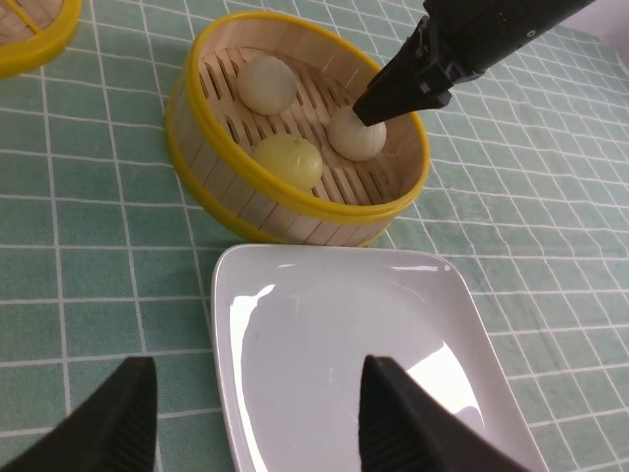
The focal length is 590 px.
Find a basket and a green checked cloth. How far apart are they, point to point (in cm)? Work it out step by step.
Basket: pixel (340, 215), depth: about 43.3 cm
Green checked cloth: pixel (19, 246), depth: about 38.5 cm
Gap in the image plane: about 21.8 cm
Depth gap = 43.3 - 38.5 = 4.8 cm
Distance = sqrt(gap in the image plane^2 + depth gap^2) = sqrt(21.8^2 + 4.8^2) = 22.3 cm
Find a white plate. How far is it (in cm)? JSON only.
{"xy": [320, 307], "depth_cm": 45.0}
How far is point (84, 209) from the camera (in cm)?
42.0
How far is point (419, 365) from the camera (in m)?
0.456
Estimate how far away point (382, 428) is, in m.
0.101
